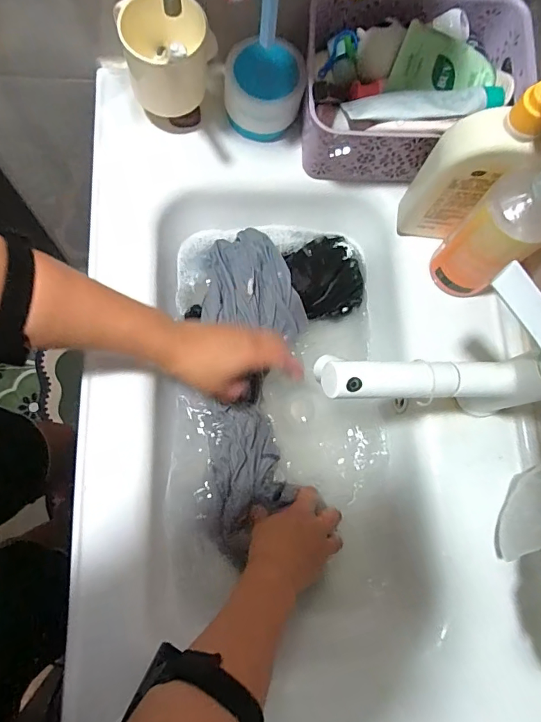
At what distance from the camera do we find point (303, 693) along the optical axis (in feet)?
1.415

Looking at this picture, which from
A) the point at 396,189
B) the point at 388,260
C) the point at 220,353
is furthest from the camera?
the point at 388,260

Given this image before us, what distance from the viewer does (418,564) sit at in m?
0.502

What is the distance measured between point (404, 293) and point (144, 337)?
15.07 inches

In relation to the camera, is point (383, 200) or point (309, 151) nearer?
point (309, 151)

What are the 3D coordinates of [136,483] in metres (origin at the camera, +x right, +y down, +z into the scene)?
(-0.141, 0.125, 0.453)

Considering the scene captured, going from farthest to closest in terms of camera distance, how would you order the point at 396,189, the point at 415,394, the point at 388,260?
1. the point at 388,260
2. the point at 396,189
3. the point at 415,394

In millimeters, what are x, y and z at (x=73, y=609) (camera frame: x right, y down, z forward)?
(-185, 230, 404)

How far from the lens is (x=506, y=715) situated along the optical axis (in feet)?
1.412

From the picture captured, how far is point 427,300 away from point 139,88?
0.451 metres

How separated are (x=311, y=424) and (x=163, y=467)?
192 millimetres

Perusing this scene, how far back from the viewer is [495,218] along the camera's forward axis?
16.40 inches

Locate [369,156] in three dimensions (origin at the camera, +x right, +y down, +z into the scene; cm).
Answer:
(10.5, -22.3, 49.7)

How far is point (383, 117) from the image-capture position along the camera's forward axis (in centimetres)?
46.1

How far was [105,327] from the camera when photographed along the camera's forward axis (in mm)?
354

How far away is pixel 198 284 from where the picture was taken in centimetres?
56.5

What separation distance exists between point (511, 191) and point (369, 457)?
0.310 m

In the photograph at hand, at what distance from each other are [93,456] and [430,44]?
54.3 centimetres

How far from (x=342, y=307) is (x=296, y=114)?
0.778 ft

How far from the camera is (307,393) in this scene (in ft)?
1.917

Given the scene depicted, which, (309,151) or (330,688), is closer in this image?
(330,688)

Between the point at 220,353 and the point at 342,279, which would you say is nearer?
the point at 220,353

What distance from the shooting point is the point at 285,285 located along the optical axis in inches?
21.69
